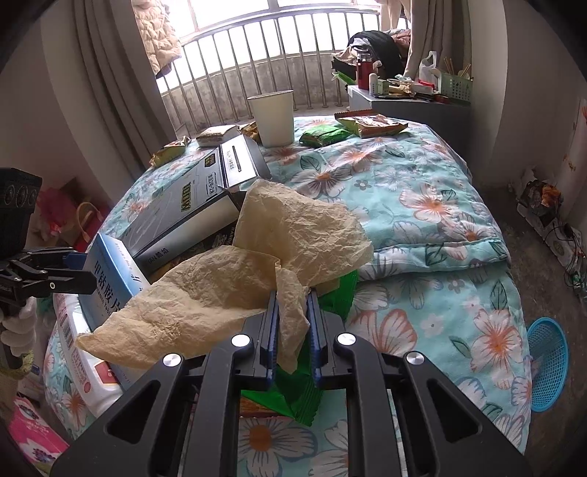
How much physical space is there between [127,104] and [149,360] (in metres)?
1.383

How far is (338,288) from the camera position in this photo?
12.8 cm

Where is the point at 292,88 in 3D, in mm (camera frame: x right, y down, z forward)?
(16, -1485, 1803)

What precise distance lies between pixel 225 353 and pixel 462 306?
0.172 meters

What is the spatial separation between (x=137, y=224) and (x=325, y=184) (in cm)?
21.0

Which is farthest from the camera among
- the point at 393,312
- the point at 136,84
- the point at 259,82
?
the point at 259,82

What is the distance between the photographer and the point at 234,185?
156 mm

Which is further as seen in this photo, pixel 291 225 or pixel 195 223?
pixel 195 223

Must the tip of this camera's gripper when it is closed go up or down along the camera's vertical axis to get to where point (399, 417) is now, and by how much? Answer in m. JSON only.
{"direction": "down", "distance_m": 0.021}

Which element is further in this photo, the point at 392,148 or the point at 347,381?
the point at 392,148

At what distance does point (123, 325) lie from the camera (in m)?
0.094

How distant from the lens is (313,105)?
6.370 feet

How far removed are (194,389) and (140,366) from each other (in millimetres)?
52

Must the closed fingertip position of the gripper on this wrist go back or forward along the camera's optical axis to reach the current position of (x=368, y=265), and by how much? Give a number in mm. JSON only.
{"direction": "forward", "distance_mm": 42}

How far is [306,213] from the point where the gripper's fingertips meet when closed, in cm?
5.5

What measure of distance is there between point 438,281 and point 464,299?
2.9cm

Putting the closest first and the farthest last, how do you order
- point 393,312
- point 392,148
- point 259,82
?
point 393,312, point 392,148, point 259,82

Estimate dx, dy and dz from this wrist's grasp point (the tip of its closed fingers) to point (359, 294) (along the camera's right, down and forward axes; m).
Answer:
(0.052, 0.003, 0.037)

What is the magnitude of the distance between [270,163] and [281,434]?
29.9 cm

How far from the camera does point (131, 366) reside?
85mm

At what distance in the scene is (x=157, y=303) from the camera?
0.113 m

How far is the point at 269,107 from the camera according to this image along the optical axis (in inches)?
11.18

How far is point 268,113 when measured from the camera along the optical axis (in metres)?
0.293

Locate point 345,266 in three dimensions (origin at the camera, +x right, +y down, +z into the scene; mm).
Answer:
(31, 14, 125)

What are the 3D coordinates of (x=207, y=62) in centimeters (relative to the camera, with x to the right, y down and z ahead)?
(-79.7, -171.2, 151.0)

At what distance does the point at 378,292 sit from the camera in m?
0.164

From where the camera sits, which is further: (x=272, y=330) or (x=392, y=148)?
(x=392, y=148)
